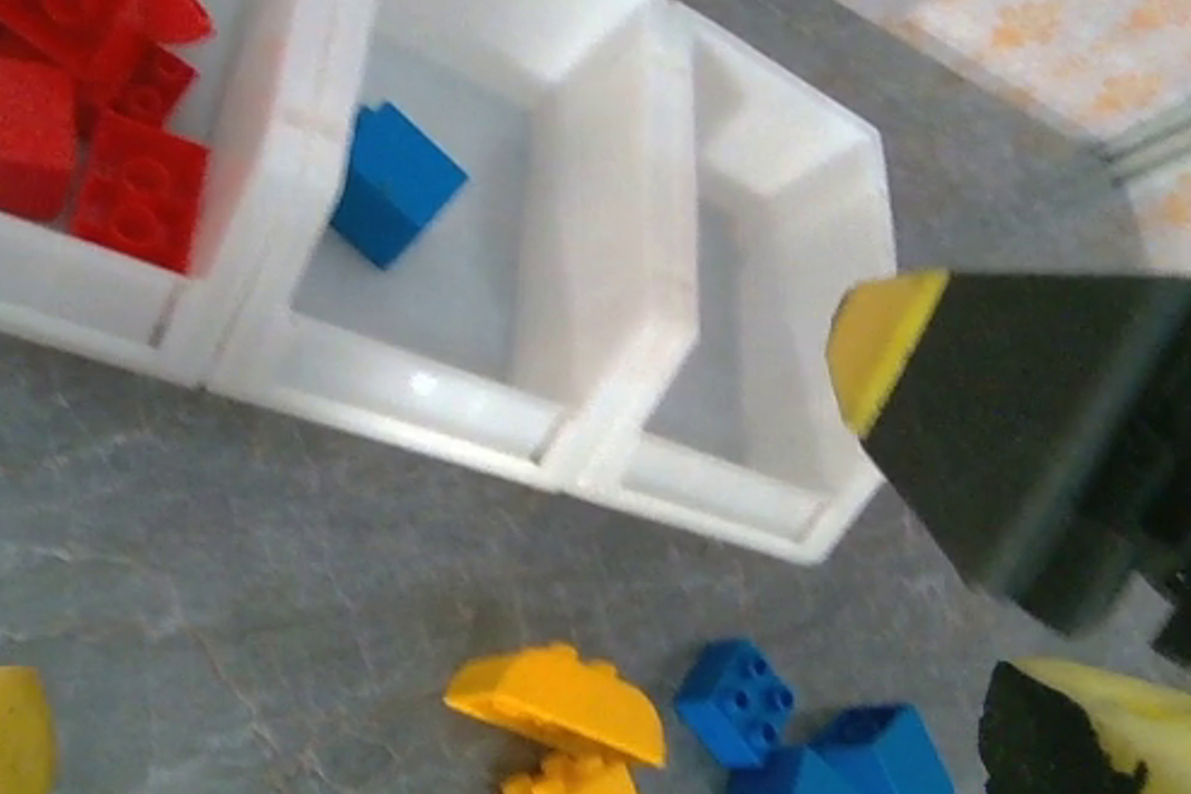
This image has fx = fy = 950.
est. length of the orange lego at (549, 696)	6.4 cm.
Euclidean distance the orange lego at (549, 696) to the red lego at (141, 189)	18.9 cm.
